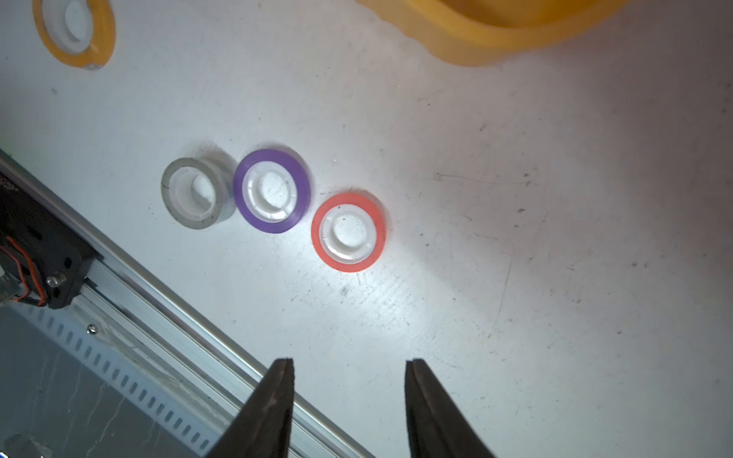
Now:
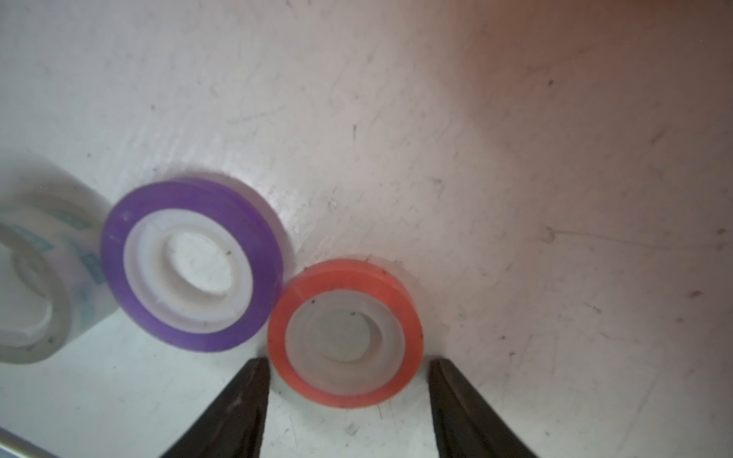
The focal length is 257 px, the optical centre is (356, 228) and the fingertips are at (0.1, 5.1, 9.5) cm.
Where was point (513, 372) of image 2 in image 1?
[429, 256]
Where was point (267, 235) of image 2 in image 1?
[305, 176]
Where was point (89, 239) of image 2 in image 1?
[227, 176]
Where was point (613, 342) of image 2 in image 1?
[482, 239]
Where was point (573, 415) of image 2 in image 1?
[467, 287]
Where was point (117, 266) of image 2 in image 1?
[239, 188]
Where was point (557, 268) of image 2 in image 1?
[445, 195]
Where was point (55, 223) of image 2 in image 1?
[217, 167]
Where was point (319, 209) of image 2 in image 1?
[328, 164]
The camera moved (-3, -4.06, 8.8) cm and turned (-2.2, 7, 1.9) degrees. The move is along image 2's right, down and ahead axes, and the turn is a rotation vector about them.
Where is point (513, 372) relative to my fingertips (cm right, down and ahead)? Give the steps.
Same point in image 1: (429, 256)
Lens distortion: small
With the camera's turn undone = (429, 256) rotated by (2.2, -7, -1.9) degrees = (397, 244)
Shift in y = 244 - 372 = -128 px
Pixels from centre = 244 - 228 = 16 px
Depth = (focal length * move down - pixels from centre * move ahead) / shift = (257 * (-4.06) - 16 * 8.8) / (-128) = (-1043.42 - 140.8) / (-128) = -1184.22 / (-128) = 9.3 cm
Right of the camera: about 5.7 cm
Down from the camera: about 4.8 cm
Offset = (right, down, depth) - fingertips = (5.7, 4.8, 9.3) - (0.1, 5.1, 9.5) = (5.6, -0.3, -0.2) cm
Between the fingers? no
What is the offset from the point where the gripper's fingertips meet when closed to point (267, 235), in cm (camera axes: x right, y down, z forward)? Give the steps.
Same point in image 1: (305, 176)
Lens distortion: small, but non-square pixels can throw off triangulation
Estimated depth: about 8.0 cm
Right of the camera = (x - centre x) * depth / focal length = (267 - 356) * 8.0 / 257 = -2.8 cm
Down from the camera = (y - centre y) * depth / focal length = (235 - 228) * 8.0 / 257 = 0.2 cm
Offset = (right, down, depth) - fingertips = (-2.8, 0.2, 8.0) - (0.1, 5.1, 9.5) = (-2.9, -4.9, -1.5) cm
Between the fingers? no
